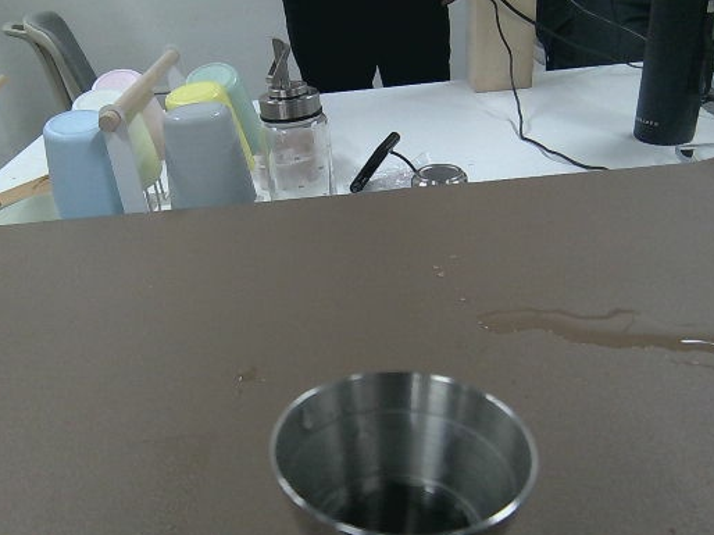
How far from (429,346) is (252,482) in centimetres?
11.6

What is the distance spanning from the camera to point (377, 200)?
484 mm

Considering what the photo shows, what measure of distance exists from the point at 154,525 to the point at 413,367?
13.7 centimetres

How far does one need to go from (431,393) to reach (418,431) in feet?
0.04

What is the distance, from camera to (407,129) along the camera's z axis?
941 mm

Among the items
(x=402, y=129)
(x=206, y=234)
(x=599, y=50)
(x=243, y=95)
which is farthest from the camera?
(x=599, y=50)

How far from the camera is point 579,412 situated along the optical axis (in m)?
0.28

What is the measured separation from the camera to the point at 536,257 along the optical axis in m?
0.40

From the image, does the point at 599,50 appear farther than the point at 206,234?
Yes

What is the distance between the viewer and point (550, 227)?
0.43 m

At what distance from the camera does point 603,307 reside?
34.5cm

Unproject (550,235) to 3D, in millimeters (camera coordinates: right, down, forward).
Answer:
(124, -20, 419)

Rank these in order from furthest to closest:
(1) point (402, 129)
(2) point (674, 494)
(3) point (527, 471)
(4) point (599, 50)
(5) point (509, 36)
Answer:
(4) point (599, 50)
(5) point (509, 36)
(1) point (402, 129)
(2) point (674, 494)
(3) point (527, 471)

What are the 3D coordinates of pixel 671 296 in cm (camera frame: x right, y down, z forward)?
(16.8, 1.6, 34.9)

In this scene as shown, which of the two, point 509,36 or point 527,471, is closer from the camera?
point 527,471

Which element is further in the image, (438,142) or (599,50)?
(599,50)

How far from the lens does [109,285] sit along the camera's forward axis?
408mm

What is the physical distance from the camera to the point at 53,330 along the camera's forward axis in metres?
0.37

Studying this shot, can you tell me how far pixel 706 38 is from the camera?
73.9 centimetres

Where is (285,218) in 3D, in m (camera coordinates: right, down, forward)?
(-0.052, -0.035, 0.471)

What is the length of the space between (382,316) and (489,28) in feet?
2.59

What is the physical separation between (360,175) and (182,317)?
1.326ft

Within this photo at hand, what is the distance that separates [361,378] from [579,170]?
0.64m
